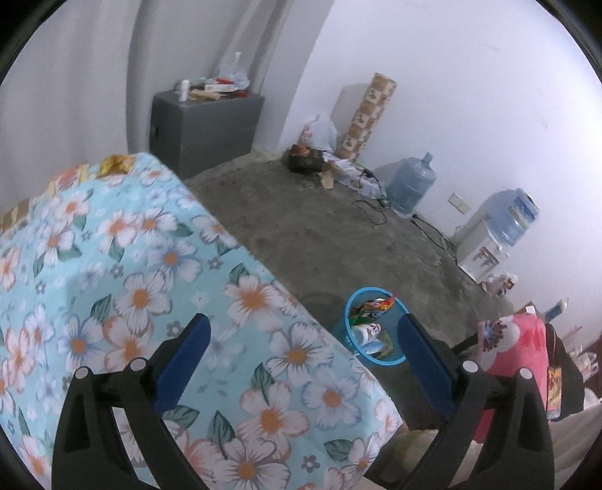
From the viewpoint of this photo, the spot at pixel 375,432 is 175mm away.
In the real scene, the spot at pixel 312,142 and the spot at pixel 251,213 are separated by 785mm, point to point.
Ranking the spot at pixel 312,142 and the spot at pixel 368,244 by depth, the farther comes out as the spot at pixel 312,142.
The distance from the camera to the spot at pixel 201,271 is 231mm.
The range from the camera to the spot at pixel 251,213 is 1060mm.
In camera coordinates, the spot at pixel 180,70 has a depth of 823mm.
